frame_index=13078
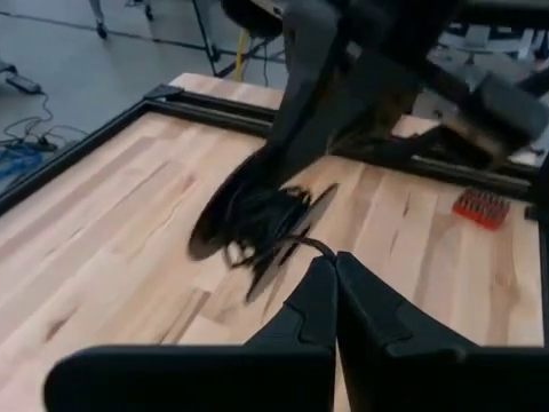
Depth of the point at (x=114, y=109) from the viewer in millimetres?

Roughly 2318 mm.

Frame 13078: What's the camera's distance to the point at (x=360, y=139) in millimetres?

Roughly 201 mm.

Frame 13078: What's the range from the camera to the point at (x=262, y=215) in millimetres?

Roughly 166 mm.

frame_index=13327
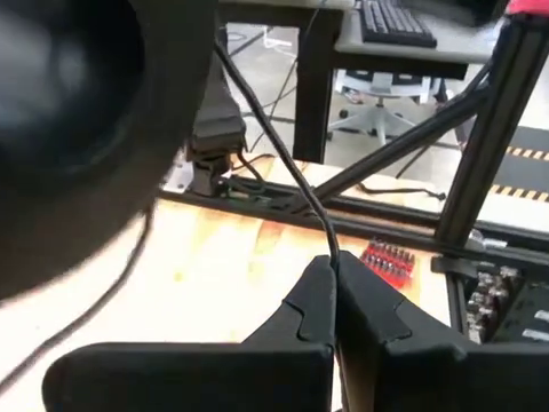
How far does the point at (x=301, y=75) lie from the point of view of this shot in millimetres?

Roughly 869 mm.

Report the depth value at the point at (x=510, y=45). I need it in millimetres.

Roughly 347 mm.

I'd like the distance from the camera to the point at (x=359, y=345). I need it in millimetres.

Roughly 73 mm.

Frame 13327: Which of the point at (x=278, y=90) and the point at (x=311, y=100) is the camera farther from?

The point at (x=278, y=90).

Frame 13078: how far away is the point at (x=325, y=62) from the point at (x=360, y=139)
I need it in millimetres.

Roughly 49 mm.

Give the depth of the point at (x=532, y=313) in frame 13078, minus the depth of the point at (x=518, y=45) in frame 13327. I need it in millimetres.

63 mm.

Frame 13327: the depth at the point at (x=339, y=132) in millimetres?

Roughly 2417 mm.

